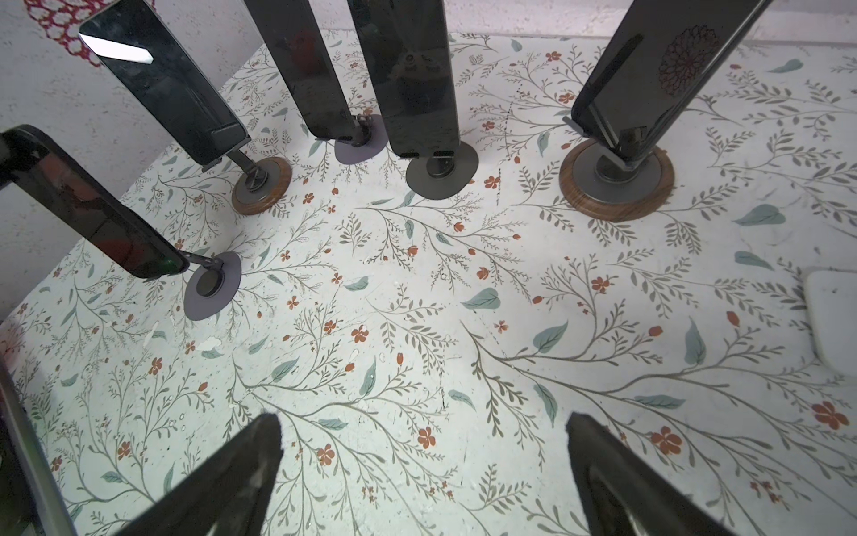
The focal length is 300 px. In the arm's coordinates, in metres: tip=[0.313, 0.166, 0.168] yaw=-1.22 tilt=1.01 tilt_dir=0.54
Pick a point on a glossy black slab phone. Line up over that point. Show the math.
Glossy black slab phone: pixel (284, 19)
Spot straight below the gripper: (482, 437)
Offset right in the picture ≈ -0.129 m
Offset up in the picture ≈ 0.314 m
Picture right, in the arm's axes = (cos(yaw), sin(yaw)) = (cos(-1.22), sin(-1.22)) = (0.344, -0.939)
Picture up, in the arm's axes = (-sin(yaw), cos(yaw)) = (0.939, 0.344)
Move = offset right · picture right + offset up · picture up = -0.129 · (0.344, -0.939) + 0.314 · (0.939, 0.344) = (0.250, 0.229) m
New position = tip + move = (0.313, 0.166) + (0.250, 0.229) = (0.563, 0.395) m
Distance to move = √(0.250² + 0.229²) = 0.339 m
Lined up already (within 0.02 m)? 0.339 ≥ 0.02, so no
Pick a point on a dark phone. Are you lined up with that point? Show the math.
Dark phone: pixel (400, 27)
Spot straight below the gripper: (482, 437)
Offset right in the picture ≈ -0.016 m
Offset up in the picture ≈ 0.250 m
Picture right, in the arm's axes = (cos(yaw), sin(yaw)) = (cos(-1.22), sin(-1.22)) = (0.344, -0.939)
Picture up, in the arm's axes = (-sin(yaw), cos(yaw)) = (0.939, 0.344)
Move = offset right · picture right + offset up · picture up = -0.016 · (0.344, -0.939) + 0.250 · (0.939, 0.344) = (0.229, 0.101) m
New position = tip + move = (0.313, 0.166) + (0.229, 0.101) = (0.542, 0.267) m
Distance to move = √(0.229² + 0.101²) = 0.250 m
Lined up (within 0.02 m)? 0.250 ≥ 0.02, so no
